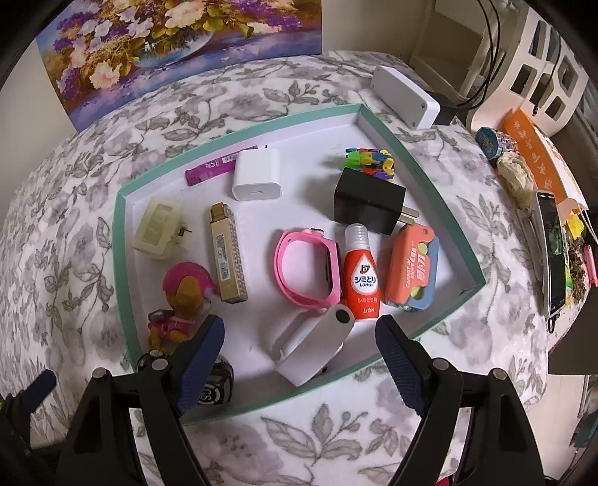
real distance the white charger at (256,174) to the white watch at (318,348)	141mm
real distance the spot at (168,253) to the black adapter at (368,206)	163mm
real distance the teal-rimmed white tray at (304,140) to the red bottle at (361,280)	164mm
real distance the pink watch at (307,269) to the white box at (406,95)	257mm
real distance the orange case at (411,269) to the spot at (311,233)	81mm
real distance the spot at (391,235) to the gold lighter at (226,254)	138mm
